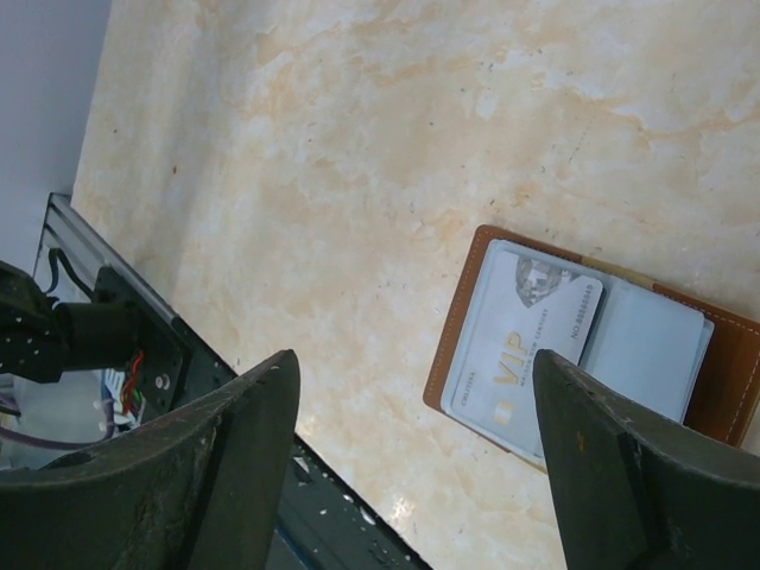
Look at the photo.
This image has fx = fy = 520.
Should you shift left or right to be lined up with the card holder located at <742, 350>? right
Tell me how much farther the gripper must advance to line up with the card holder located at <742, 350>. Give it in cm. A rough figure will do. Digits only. 3
